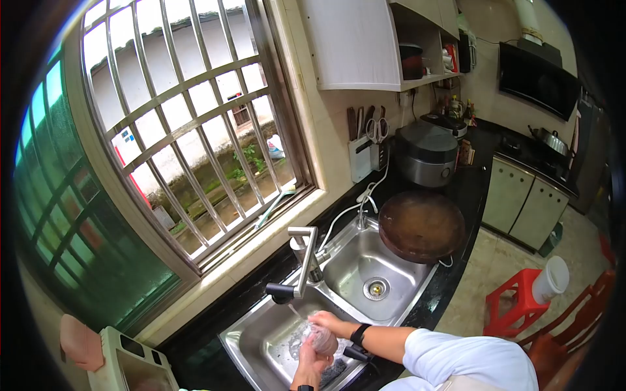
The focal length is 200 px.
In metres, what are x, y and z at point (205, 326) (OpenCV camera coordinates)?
(-0.406, 0.437, 0.548)

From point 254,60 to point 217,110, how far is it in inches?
8.60

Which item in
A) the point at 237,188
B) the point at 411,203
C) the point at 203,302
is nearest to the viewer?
the point at 203,302

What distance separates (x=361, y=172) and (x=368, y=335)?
0.656 meters

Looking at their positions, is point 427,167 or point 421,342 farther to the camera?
point 427,167

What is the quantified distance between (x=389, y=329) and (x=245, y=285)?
50.7 cm

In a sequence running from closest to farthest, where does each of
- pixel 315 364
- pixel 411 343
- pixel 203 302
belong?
pixel 411 343, pixel 315 364, pixel 203 302

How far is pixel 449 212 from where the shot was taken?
682 millimetres

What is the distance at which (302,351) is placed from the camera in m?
0.394

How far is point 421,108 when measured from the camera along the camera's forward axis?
1.267 metres

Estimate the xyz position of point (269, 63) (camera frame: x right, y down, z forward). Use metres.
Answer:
(-0.165, -0.484, 0.540)

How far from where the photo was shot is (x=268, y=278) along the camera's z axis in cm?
70.1

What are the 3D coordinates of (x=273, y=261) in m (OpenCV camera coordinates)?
(-0.163, 0.208, 0.716)

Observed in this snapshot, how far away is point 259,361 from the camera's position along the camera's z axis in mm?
546

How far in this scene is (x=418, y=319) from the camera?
454 mm

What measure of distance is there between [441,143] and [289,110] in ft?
2.089

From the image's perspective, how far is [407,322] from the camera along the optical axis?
45.9 cm

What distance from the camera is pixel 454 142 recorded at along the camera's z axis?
690mm

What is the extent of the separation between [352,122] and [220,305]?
2.739ft

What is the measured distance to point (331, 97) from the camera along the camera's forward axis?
0.616 metres

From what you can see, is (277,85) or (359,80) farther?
(277,85)

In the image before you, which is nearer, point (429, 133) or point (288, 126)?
point (288, 126)

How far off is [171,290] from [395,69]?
90.0cm
